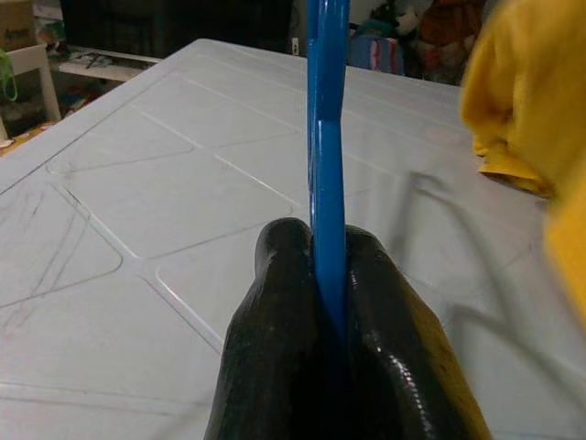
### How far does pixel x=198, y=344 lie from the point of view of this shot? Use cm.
Pixel x=198, y=344 sits about 14.5 centimetres away.

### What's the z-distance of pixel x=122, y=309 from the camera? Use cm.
Depth: 15.2 centimetres.

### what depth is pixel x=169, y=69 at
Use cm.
About 47.1 centimetres from the camera.

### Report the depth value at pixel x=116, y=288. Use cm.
16.1 centimetres.

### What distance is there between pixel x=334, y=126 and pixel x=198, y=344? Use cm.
~10.3 centimetres

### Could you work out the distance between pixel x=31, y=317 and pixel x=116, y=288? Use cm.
Somewhere around 3.1 centimetres.

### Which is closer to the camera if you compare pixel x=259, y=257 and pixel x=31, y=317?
Pixel x=259, y=257, I think.

